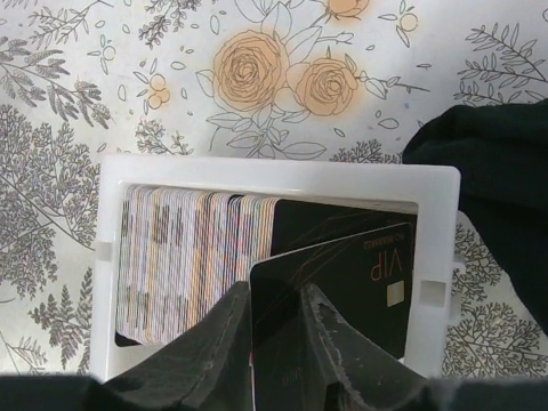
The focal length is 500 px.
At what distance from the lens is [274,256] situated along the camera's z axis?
0.137 m

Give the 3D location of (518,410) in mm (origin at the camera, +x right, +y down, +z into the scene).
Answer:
(16, 13, 31)

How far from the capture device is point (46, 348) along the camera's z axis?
0.926 feet

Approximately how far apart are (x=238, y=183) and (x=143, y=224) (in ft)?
0.117

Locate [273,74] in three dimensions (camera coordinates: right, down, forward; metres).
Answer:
(0.000, -0.061, 0.237)

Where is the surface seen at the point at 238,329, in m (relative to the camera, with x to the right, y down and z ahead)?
(-0.008, 0.027, 0.106)

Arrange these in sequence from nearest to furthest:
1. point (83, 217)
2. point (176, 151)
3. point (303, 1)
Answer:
point (303, 1) → point (176, 151) → point (83, 217)

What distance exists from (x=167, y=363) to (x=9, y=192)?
256 mm

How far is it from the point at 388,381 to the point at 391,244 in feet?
0.280

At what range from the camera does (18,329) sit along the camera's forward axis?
11.41 inches

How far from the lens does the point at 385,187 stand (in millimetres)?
142

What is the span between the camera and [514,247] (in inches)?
5.98

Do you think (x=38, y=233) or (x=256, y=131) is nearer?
(x=256, y=131)

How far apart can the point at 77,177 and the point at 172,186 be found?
0.443 feet

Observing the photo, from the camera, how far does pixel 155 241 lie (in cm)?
16.3

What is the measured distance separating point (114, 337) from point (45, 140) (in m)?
0.161

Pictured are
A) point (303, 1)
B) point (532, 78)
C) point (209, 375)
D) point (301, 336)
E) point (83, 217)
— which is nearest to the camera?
point (209, 375)

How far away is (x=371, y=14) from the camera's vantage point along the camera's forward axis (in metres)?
0.221

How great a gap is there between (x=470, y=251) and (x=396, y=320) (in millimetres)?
62

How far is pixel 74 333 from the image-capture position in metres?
0.275

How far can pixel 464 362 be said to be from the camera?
202 mm

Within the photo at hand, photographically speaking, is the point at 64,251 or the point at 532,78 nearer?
the point at 532,78

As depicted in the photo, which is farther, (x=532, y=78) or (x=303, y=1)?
(x=303, y=1)
